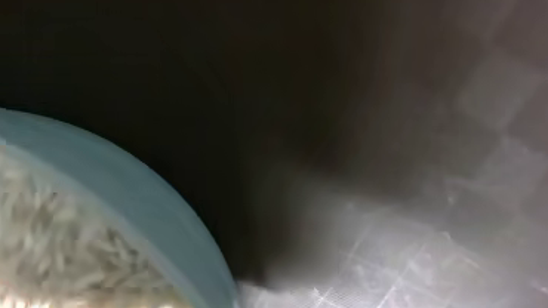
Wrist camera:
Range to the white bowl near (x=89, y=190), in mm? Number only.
72
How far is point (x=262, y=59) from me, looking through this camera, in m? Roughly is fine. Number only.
0.09
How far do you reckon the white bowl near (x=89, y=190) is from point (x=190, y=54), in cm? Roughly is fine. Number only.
3
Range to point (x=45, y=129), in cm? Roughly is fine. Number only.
8
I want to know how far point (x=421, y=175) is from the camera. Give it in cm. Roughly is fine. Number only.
10
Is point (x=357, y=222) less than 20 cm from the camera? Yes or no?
Yes
